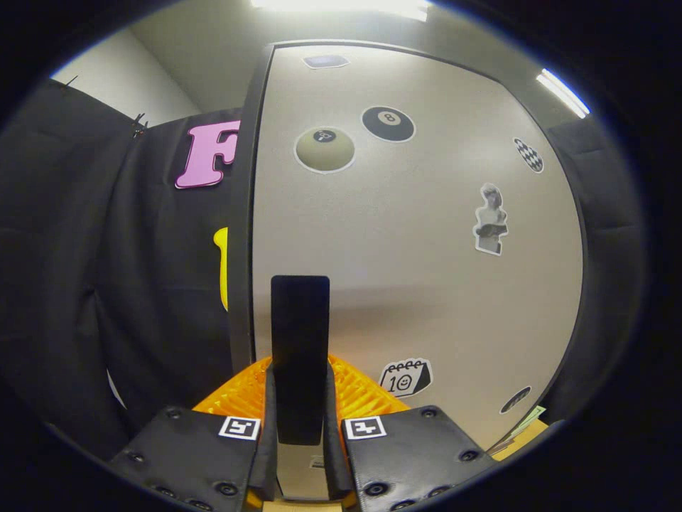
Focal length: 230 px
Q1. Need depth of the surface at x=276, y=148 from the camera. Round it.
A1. 6 inches

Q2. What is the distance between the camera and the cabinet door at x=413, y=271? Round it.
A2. 6 inches

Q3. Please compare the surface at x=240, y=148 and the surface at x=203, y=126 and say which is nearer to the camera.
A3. the surface at x=240, y=148

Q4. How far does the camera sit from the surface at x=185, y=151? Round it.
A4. 24 inches

